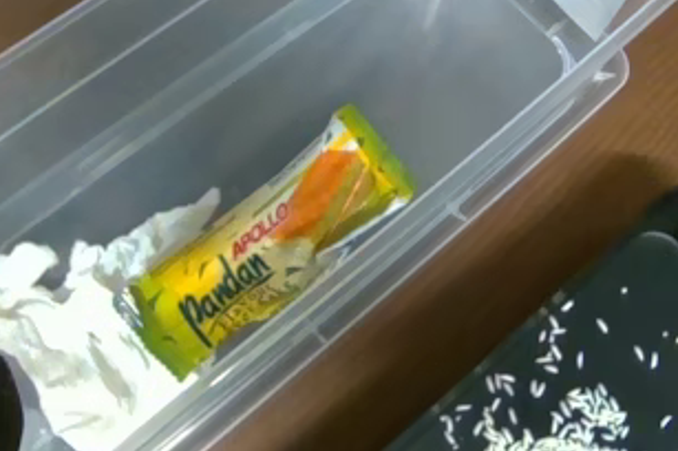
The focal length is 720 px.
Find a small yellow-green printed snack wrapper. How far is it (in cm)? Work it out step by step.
Position in the image: (219, 288)
Edges: (147, 346), (386, 146)
Size in pixels = √((386 − 147)² + (346 − 146)²) = 312 px
True size ≈ 13.3 cm
Distance from the camera = focal length × true size / size in pixels = 720 × 13.3 / 312 = 30.7 cm
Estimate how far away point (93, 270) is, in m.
0.285
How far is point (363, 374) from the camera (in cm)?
30.6
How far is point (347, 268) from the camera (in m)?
0.251
